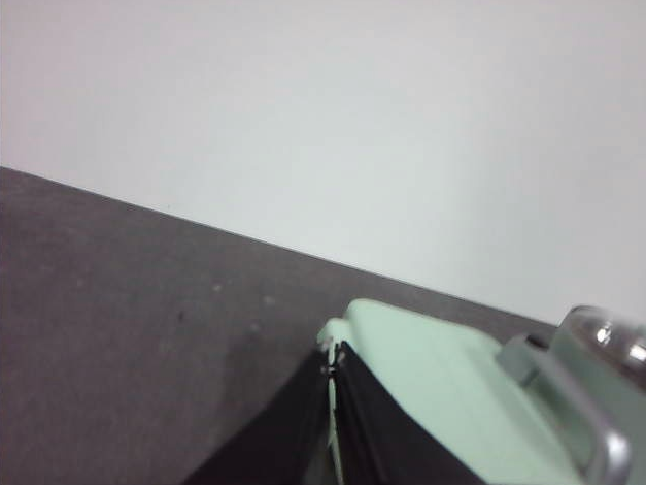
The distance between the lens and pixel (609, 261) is 84.5cm.
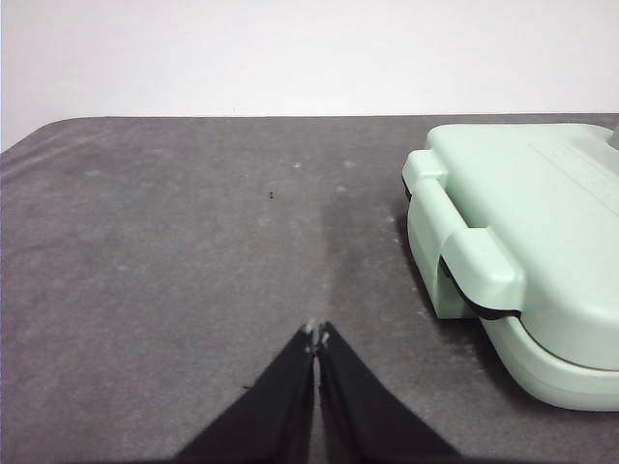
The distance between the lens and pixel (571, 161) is 31.9cm.
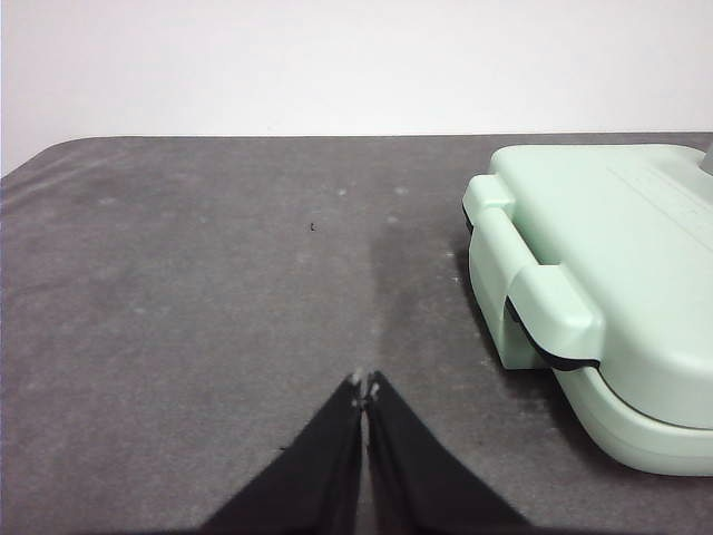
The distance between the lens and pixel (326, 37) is 64.4cm.
